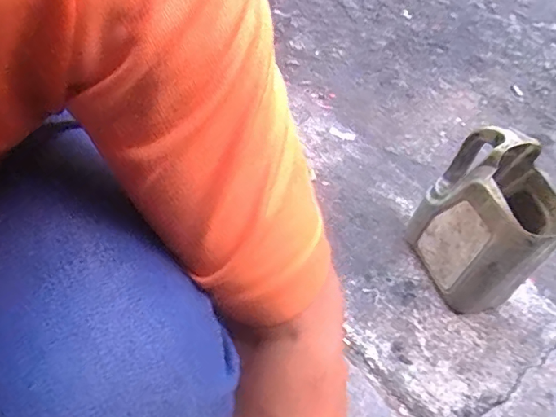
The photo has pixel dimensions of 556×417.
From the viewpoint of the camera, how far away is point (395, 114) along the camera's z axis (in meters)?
0.909

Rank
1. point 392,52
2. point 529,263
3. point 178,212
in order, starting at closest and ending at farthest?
point 178,212 → point 529,263 → point 392,52

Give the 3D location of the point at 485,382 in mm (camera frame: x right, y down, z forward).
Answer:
(239, 201, 559)

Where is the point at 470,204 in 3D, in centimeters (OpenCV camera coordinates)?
(22.1, -0.4, 55.6)

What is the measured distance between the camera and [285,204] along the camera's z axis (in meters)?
0.228

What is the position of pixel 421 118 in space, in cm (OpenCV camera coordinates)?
(27.6, -17.3, 92.5)

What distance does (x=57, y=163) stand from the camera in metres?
0.231

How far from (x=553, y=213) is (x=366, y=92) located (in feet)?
1.630

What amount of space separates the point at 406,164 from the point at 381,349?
367 mm

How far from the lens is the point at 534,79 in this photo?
3.373ft

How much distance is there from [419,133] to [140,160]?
2.586 ft

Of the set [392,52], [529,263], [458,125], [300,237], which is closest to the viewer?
[300,237]

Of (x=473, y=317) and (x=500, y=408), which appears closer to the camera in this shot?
(x=500, y=408)

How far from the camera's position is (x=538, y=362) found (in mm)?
585

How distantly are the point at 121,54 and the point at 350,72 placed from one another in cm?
91.2

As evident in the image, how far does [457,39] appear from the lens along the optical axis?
109.0cm

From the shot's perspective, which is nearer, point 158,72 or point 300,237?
point 158,72

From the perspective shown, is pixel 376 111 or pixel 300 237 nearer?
pixel 300 237

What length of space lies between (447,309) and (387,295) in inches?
3.02

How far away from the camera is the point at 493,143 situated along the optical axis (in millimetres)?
554

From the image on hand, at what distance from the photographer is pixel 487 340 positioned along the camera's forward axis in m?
0.599

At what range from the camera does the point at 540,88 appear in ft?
3.312

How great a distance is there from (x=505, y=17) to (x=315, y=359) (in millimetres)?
1210
